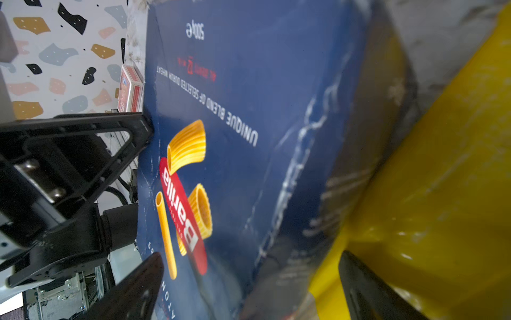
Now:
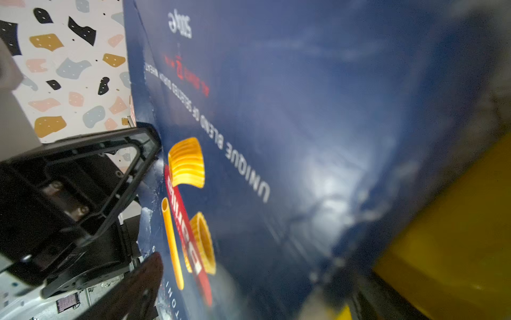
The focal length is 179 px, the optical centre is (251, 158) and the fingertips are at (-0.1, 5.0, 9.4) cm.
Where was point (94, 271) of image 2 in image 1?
[71, 260]
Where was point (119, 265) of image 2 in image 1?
[97, 255]
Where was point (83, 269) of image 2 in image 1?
[58, 257]
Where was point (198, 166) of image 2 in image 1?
[200, 143]
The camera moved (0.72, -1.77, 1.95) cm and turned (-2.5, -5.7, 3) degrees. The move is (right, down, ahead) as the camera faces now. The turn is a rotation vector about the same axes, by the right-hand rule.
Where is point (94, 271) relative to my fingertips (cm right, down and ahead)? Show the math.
In image 1: (71, 260)
Lens distortion: small
With the camera's turn undone = (71, 260) rotated by (2.5, 5.7, -3) degrees = (112, 250)
Parallax in y = 250 - 271 = -21 px
Pixels from centre = 250 - 158 = 92 px
Depth = (focal length × move down - pixels from centre × move ahead) / parallax = (179 × (-1.77) - 92 × 1.95) / (-21) = (-316.83 - 179.4) / (-21) = -496.23 / (-21) = 23.6 cm
Right of the camera ≈ -20.7 cm
Down from the camera ≈ 14.0 cm
Offset = (right, down, depth) - fingertips = (-20.7, 14.0, 23.6) - (-0.1, 5.0, 9.4) = (-20.6, 9.0, 14.2) cm
Between the fingers? no
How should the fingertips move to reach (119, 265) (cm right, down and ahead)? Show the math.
In image 1: (97, 255)
Lens distortion: small, but non-square pixels can throw off triangulation
Depth ≈ 25.6 cm
Right of the camera ≈ -18.9 cm
Down from the camera ≈ 14.3 cm
Offset = (right, down, depth) - fingertips = (-18.9, 14.3, 25.6) - (-0.1, 5.0, 9.4) = (-18.8, 9.3, 16.2) cm
Between the fingers? no
